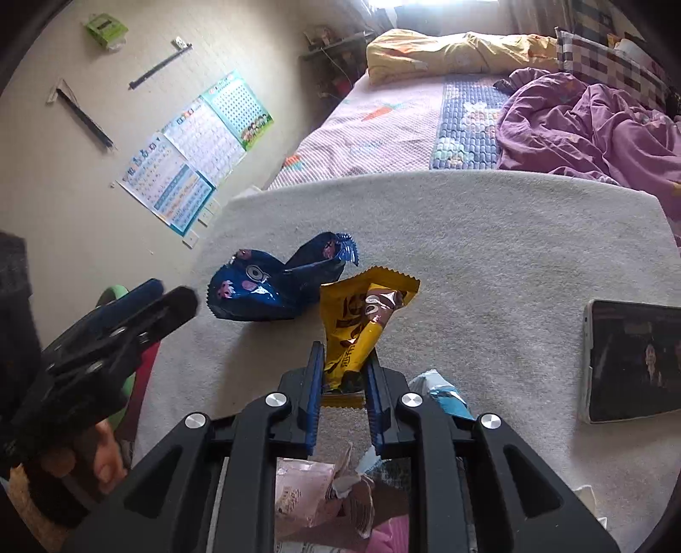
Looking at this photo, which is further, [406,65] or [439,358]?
[406,65]

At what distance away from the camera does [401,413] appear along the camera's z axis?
0.235 ft

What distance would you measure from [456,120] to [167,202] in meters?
1.526

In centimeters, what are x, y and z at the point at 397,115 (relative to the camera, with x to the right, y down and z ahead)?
(23.8, -71.7, 90.9)

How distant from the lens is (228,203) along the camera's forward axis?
341mm

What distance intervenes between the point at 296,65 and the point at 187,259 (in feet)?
6.551

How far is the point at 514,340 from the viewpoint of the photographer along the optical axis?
127 mm

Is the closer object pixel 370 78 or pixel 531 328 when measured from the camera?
pixel 531 328

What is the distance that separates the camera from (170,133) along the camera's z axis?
110.9cm

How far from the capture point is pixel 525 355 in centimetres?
12.0

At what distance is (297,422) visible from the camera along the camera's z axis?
0.230ft

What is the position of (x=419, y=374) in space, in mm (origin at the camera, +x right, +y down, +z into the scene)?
(46, 52, 144)

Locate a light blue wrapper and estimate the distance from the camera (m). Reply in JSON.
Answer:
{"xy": [443, 394], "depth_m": 0.111}

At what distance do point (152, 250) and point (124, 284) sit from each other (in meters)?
0.260

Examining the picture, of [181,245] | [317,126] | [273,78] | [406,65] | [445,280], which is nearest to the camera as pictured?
[445,280]

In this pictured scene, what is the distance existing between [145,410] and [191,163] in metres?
1.569

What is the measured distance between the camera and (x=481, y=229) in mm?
169

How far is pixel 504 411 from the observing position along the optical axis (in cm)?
11.2

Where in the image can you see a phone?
[634, 362]
